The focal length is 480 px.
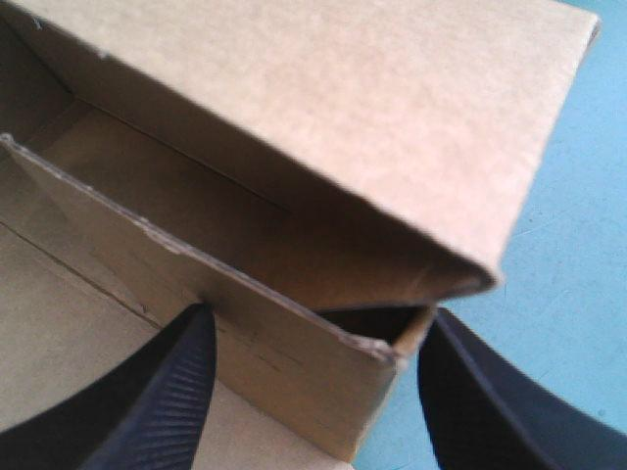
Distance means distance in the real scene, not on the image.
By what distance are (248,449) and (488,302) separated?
156mm

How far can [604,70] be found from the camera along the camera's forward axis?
1.276 ft

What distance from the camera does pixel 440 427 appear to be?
0.104 m

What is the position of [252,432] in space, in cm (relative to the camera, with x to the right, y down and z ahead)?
(-3.0, 10.9, 24.2)

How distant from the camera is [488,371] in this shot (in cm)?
8.8

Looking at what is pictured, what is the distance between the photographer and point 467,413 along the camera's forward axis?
0.090 m

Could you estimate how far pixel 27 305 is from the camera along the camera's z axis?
268mm

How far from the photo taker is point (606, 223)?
0.316 m

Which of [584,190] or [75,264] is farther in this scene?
[584,190]

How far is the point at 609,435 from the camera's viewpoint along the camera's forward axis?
0.069 meters

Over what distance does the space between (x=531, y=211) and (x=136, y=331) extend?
253 mm

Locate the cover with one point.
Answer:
[431, 117]

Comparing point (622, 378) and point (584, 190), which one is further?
point (584, 190)

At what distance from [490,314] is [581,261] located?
0.072m

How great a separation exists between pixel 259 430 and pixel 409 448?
0.075 metres

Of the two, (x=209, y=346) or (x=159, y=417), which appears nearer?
(x=159, y=417)

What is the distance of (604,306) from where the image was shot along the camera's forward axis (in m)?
0.287

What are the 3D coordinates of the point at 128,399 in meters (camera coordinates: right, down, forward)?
(-0.029, 0.030, 0.077)
